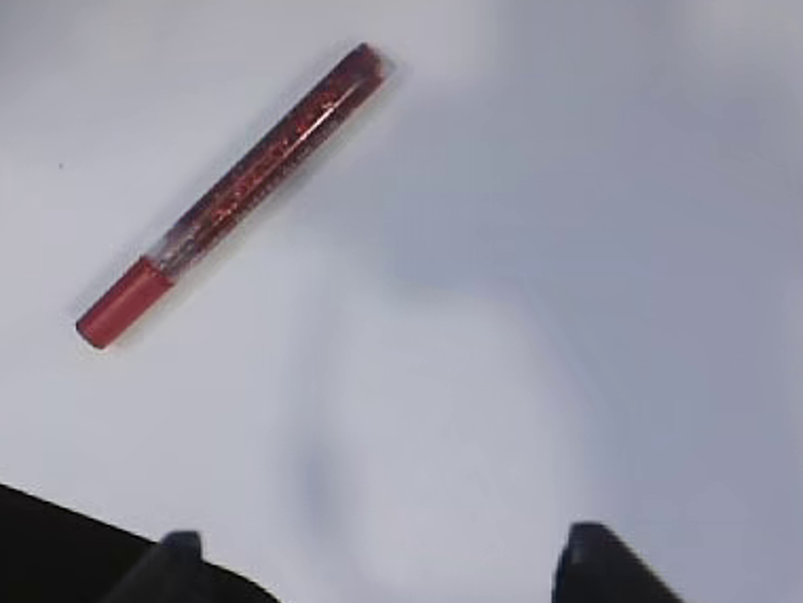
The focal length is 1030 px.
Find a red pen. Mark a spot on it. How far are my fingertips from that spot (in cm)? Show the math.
Where the fingertips would meet: pixel (374, 556), depth ≈ 12.1 cm
Red pen: pixel (360, 72), depth ≈ 32.7 cm
Forward = object depth - fingertip depth = 32.7 - 12.1 = 20.6 cm
Right of the fingertips ≈ -0.7 cm
Down from the fingertips ≈ -10.9 cm
Straight-line distance = √(forward² + right² + down²) = √(20.6² + (-0.7)² + (-10.9)²) = 23.3 cm
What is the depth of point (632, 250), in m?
0.33
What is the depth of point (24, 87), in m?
0.34
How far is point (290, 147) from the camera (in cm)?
32.9
